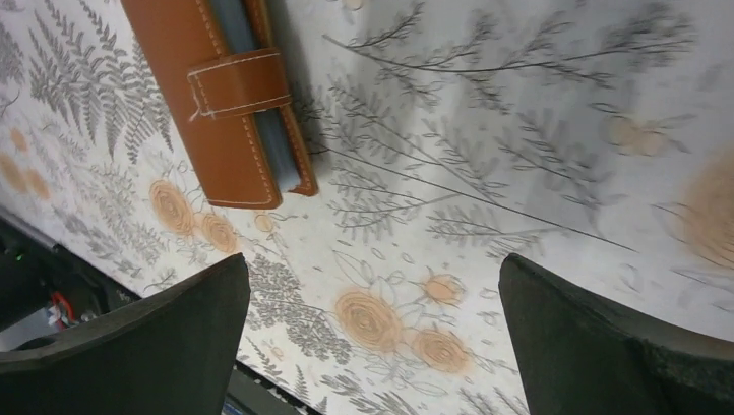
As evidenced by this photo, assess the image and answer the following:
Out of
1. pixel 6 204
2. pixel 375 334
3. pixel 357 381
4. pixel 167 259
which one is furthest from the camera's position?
pixel 6 204

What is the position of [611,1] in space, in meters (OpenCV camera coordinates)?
(0.069, -0.058, 0.122)

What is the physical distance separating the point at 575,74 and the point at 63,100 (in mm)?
309

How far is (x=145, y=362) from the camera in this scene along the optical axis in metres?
0.084

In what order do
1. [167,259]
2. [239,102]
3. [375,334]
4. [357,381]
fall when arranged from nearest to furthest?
[239,102], [375,334], [357,381], [167,259]

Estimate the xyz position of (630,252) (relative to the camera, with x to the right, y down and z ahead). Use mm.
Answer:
(92, 16, 150)

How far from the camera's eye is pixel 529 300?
0.121m

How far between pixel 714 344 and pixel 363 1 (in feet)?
0.473

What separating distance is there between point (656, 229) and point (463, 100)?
0.255ft

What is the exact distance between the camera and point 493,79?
14.8cm

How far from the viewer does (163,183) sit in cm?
27.5

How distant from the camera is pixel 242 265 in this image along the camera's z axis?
0.142 metres

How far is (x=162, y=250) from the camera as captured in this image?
31.3 centimetres

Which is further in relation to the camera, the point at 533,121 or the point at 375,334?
the point at 375,334

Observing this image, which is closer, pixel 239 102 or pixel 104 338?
pixel 104 338

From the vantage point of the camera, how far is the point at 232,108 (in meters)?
0.171

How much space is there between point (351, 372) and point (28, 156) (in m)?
0.312

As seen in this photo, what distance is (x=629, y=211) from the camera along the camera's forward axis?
0.473 feet

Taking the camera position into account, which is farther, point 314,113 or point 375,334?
point 375,334

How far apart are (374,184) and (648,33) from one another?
11.2 centimetres

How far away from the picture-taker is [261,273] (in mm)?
264

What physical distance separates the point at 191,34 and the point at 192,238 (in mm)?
153

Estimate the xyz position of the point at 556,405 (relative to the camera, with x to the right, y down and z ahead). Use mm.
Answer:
(45, 47, 102)
